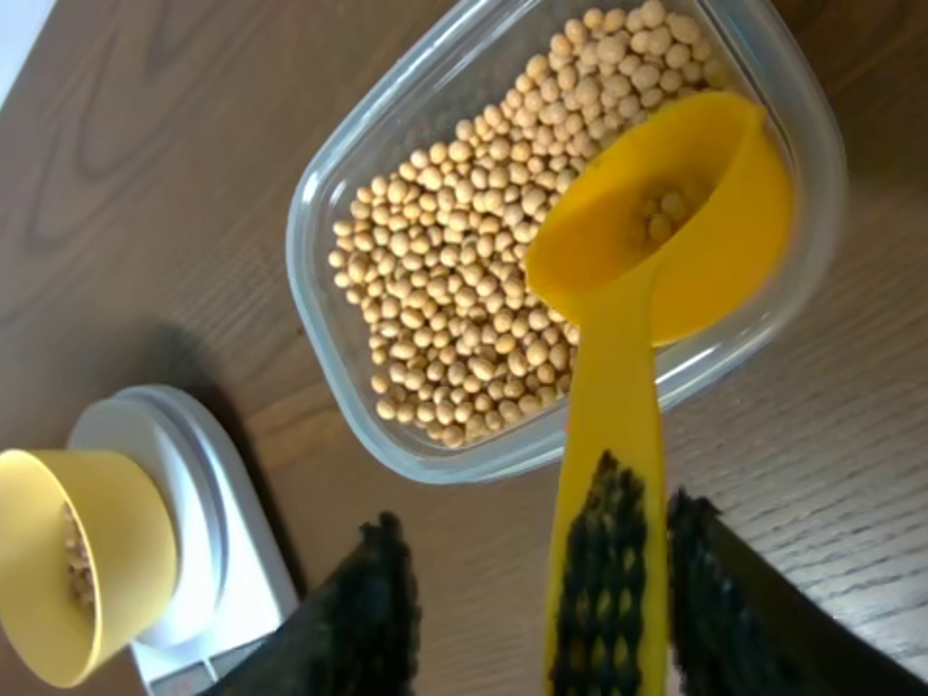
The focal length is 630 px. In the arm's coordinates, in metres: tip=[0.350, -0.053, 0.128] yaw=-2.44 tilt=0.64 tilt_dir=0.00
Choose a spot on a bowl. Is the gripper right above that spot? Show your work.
Bowl: pixel (41, 563)
Spot straight below the gripper: (721, 436)
Error right in the image ≈ -0.357 m
Error up in the image ≈ -0.097 m
Image right, in the arm's axes = (cos(yaw), sin(yaw)) = (cos(-2.44), sin(-2.44)) = (-0.764, -0.645)
Image up, in the arm's axes = (-sin(yaw), cos(yaw)) = (0.645, -0.764)
Move = error right × image right + error up × image up = -0.357 × (-0.764, -0.645) + (-0.097) × (0.645, -0.764) = (0.210, 0.304) m
Goal = tip + move = (0.350, -0.053) + (0.210, 0.304) = (0.560, 0.251) m
Length of the move = √(0.210² + 0.304²) = 0.369 m
Lined up (within 0.02 m)? 0.369 ≥ 0.02, so no
